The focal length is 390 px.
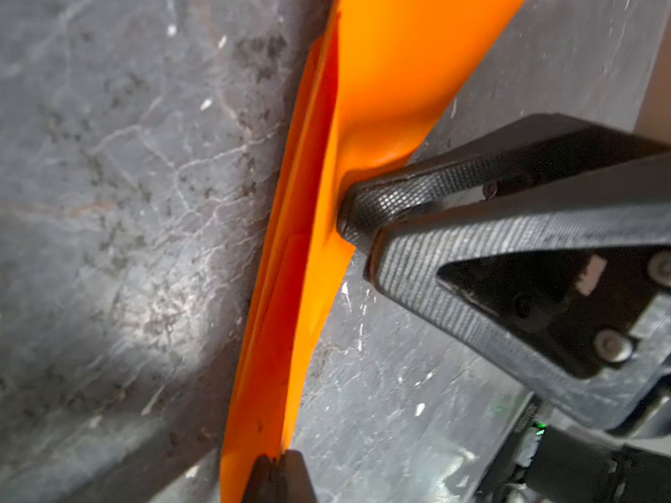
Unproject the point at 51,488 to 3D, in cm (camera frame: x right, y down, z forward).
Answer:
(-5.5, 4.3, 6.6)

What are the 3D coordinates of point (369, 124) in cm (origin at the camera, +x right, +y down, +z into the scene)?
(0.8, -3.2, 10.8)

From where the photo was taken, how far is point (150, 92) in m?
0.065

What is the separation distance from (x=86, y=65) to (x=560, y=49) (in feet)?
0.821

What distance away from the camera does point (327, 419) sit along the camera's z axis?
0.453ft

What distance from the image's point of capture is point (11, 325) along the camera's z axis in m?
0.056

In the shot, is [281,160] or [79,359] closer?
[79,359]

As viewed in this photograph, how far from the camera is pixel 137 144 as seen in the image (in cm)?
6.6

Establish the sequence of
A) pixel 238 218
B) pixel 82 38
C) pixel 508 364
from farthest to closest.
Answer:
pixel 508 364, pixel 238 218, pixel 82 38

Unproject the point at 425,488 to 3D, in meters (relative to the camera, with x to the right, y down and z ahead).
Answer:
(0.052, 0.133, 0.241)

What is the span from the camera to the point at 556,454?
385 mm

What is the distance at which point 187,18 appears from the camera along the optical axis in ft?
0.223

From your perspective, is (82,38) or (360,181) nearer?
(82,38)

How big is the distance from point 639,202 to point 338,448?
11.6 cm

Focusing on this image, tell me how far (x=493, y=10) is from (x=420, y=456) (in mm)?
201

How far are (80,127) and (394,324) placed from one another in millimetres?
129

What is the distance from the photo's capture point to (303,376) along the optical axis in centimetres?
11.4

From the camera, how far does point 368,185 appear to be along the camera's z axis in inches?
4.28

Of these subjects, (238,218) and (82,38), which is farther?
(238,218)

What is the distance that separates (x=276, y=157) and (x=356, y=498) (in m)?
0.148

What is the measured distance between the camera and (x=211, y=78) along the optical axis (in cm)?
7.4

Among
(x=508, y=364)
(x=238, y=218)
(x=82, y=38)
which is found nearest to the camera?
(x=82, y=38)

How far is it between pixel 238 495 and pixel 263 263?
0.180 ft
